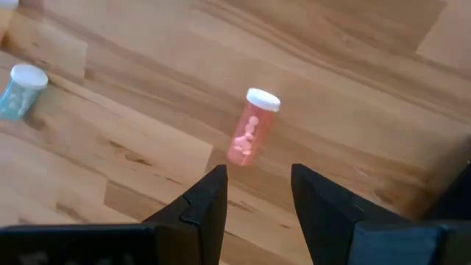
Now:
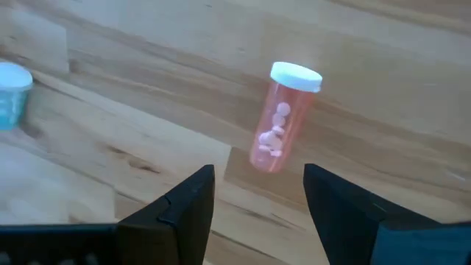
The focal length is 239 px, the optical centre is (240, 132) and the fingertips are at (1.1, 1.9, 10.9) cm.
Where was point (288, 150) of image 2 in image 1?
[255, 150]
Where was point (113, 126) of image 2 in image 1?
[117, 125]
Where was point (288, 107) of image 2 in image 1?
[257, 120]
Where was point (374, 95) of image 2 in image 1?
[314, 117]
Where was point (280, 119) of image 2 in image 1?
[250, 128]
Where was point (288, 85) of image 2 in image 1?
[258, 105]
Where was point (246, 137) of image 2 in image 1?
[225, 140]
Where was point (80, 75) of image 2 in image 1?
[94, 81]
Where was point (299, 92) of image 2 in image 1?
[265, 110]
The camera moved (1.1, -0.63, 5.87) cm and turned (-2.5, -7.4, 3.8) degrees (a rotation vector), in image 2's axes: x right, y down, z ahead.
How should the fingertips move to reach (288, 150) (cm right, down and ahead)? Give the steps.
In image 1: (255, 150)
Lens distortion: small
With the camera's turn undone = (255, 150) rotated by (2.5, 7.4, -3.8) degrees = (287, 138)
Shift in y = 138 − 150 = -12 px
Pixels from centre = 138 − 132 = 6 px
Depth = (focal length × move down − pixels from centre × move ahead) ÷ shift = (239 × (-0.63) − 6 × 5.87) ÷ (-12) = (-150.57 − 35.22) ÷ (-12) = -185.79 ÷ (-12) = 15.5 cm
Right of the camera = (x − centre x) × depth ÷ focal length = (288 − 240) × 15.5 ÷ 239 = 3.1 cm
Down from the camera = (y − centre y) × depth ÷ focal length = (150 − 132) × 15.5 ÷ 239 = 1.2 cm
Offset = (right, down, depth) − fingertips = (3.1, 1.2, 15.5) − (1.1, 1.9, 10.9) = (2.0, -0.7, 4.6) cm
Would closing now pinch that exact spot? no
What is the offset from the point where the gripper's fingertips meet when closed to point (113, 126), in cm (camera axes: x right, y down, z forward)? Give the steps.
In image 1: (117, 125)
Lens distortion: small
With the camera's turn undone = (117, 125) rotated by (2.5, 7.4, -3.8) degrees = (153, 122)
Shift in x = 153 − 113 = 40 px
Pixels from centre = 153 − 240 = -87 px
Depth = (focal length × move right − pixels from centre × move ahead) ÷ shift = (239 × 1.1 − (-87) × 5.87) ÷ 40 = (262.9 − (-510.69)) ÷ 40 = 773.59 ÷ 40 = 19.3 cm
Right of the camera = (x − centre x) × depth ÷ focal length = (113 − 240) × 19.3 ÷ 239 = -10.3 cm
Down from the camera = (y − centre y) × depth ÷ focal length = (126 − 132) × 19.3 ÷ 239 = -0.5 cm
Offset = (right, down, depth) − fingertips = (-10.3, -0.5, 19.3) − (1.1, 1.9, 10.9) = (-11.4, -2.4, 8.4) cm
Would closing now pinch that exact spot? no
